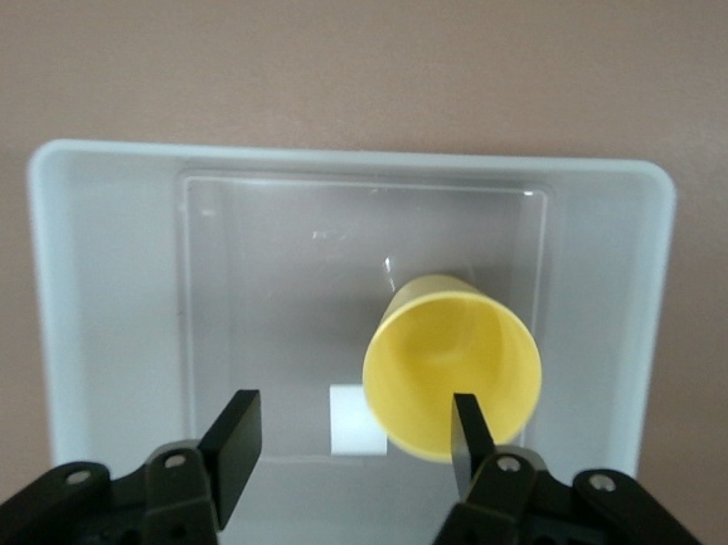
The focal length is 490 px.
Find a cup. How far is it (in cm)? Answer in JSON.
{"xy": [452, 376], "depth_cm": 27.8}
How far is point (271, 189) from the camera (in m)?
0.28
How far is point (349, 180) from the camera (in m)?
0.28
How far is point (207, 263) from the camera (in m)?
0.29
